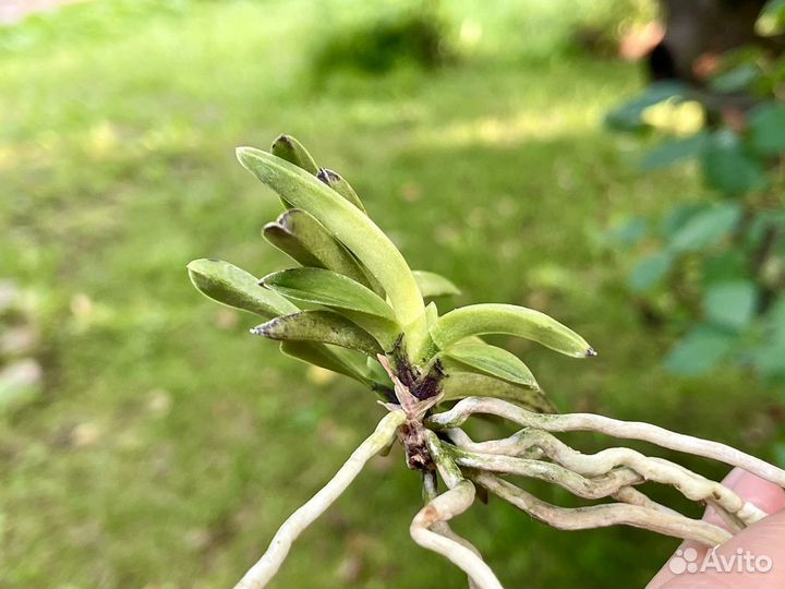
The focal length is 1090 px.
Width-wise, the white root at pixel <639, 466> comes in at 0.1 inches.
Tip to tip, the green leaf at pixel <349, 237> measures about 1.6 inches.
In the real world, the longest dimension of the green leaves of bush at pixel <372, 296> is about 2.5 inches.
